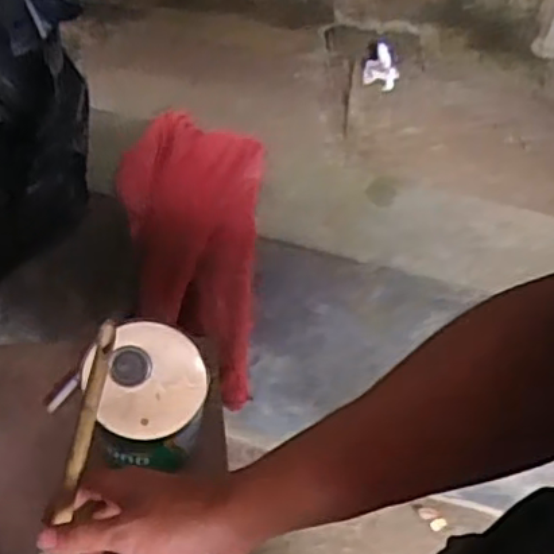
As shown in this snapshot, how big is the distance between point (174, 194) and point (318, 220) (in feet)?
0.49

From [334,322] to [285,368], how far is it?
5.34 inches

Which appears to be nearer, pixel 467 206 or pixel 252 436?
pixel 467 206

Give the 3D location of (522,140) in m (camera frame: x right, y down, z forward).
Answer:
(0.631, -0.340, 2.338)

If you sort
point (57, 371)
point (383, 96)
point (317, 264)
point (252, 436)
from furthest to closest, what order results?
point (383, 96) > point (252, 436) > point (317, 264) > point (57, 371)

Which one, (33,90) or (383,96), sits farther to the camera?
(383,96)

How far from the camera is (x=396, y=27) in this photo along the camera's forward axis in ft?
7.72

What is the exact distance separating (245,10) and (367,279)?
65.34 inches

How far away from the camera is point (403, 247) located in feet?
2.78

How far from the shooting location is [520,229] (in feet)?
2.83

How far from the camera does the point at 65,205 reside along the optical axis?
0.72 m

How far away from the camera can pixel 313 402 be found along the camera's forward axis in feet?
3.74

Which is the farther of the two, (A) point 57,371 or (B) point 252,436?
(B) point 252,436

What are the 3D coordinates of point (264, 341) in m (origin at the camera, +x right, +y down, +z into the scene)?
(-0.016, 0.083, 1.006)

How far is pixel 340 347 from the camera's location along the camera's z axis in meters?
0.99

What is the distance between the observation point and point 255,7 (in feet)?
7.55

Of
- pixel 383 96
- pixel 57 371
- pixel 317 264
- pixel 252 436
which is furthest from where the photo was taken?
pixel 383 96

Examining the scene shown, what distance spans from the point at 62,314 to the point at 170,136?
381 mm

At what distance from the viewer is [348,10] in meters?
2.30

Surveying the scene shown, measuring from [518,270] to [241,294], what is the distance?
275mm

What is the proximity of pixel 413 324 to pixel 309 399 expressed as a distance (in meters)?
0.28

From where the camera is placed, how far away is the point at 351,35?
7.785 ft

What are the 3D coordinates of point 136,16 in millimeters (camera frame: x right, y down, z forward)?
(-411, -730, 2375)
